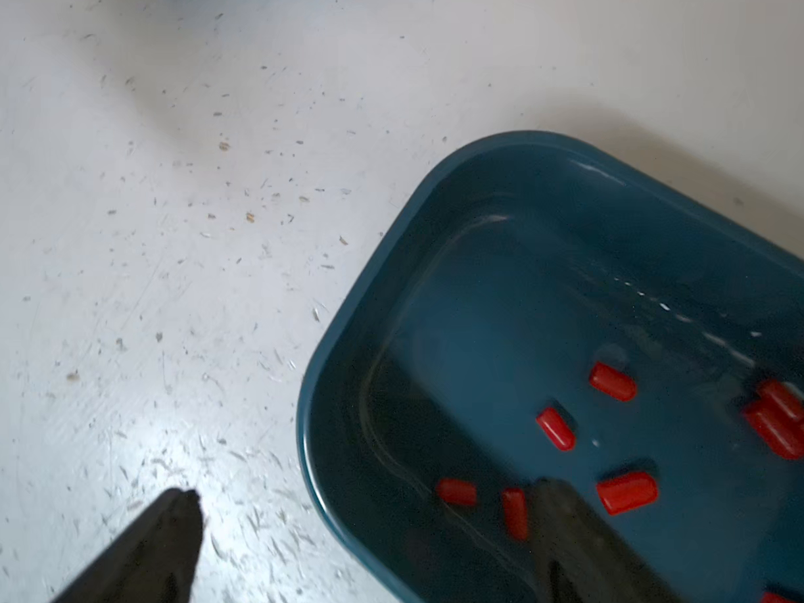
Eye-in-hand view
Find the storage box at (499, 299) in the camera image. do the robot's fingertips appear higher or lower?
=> Lower.
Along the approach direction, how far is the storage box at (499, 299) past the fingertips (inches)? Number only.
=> 5.2
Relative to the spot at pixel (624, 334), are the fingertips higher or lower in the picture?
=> Lower.
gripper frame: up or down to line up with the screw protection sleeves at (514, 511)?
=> down
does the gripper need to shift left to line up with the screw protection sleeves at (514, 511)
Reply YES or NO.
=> NO.
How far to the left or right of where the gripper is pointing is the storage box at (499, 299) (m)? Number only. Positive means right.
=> 0.075
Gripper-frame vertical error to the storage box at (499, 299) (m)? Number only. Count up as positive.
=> -0.028
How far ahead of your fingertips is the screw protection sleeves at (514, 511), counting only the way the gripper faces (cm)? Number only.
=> 7.3
